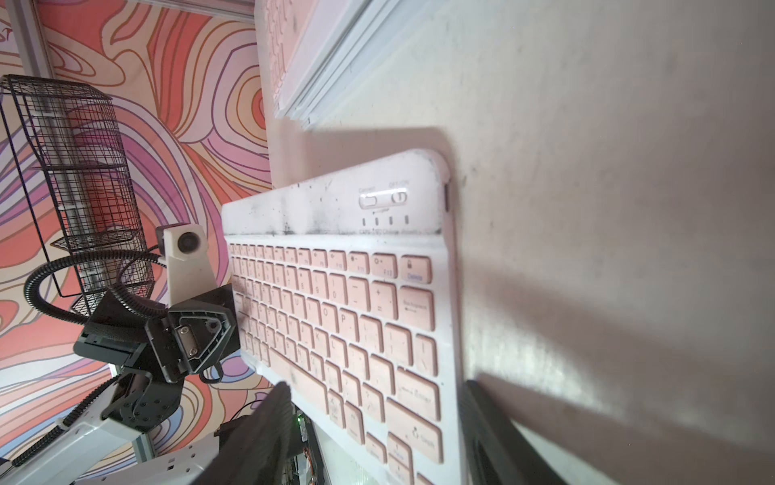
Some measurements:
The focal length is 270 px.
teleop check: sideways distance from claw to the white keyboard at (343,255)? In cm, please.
1.7 to the left
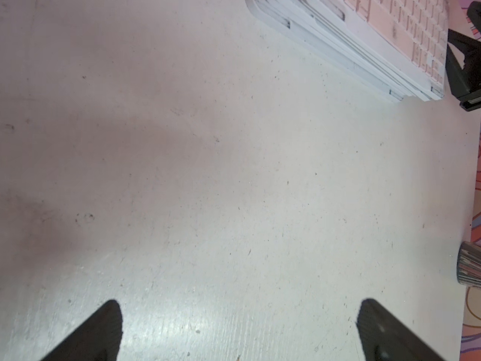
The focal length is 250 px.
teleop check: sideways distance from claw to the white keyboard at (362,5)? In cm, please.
9.3 to the right
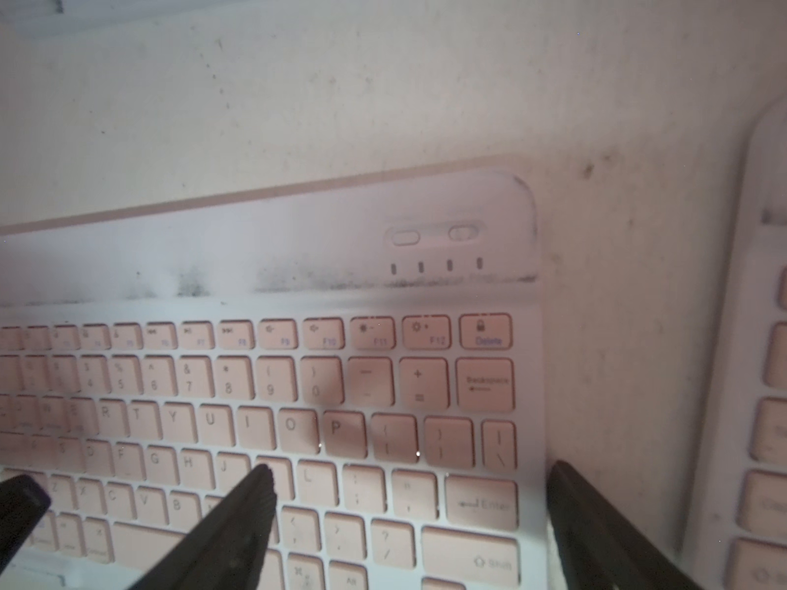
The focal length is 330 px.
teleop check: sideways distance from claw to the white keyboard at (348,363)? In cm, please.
2.1 to the left
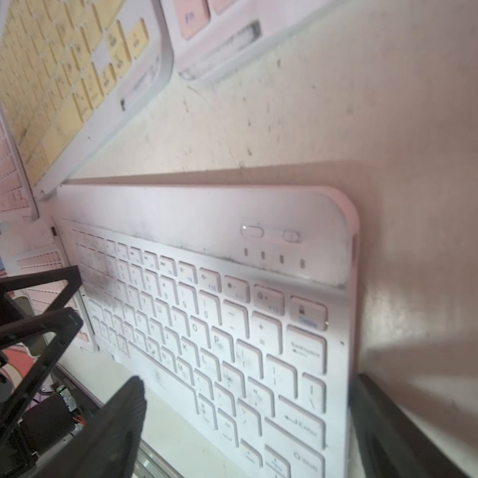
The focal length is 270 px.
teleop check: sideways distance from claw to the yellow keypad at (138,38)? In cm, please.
5.0 to the left
